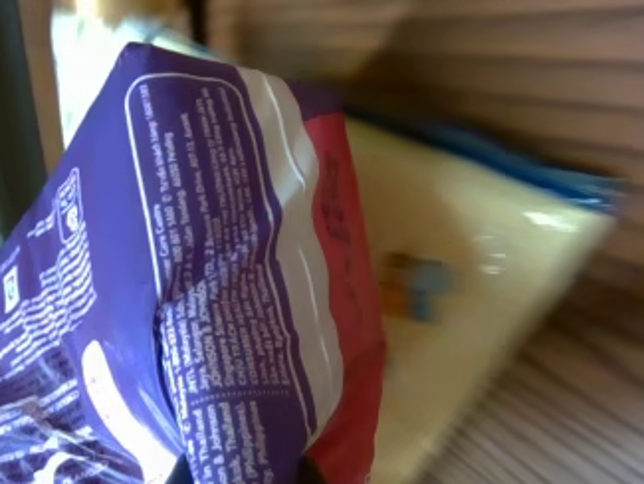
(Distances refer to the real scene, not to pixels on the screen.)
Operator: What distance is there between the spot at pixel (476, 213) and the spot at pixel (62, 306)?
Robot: 8.8 cm
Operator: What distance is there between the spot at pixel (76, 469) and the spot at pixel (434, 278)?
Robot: 9.1 cm
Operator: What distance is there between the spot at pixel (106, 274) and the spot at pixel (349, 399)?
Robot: 4.6 cm
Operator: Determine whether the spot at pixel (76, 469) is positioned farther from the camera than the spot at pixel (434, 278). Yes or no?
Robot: no
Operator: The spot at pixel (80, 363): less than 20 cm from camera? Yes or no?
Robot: yes
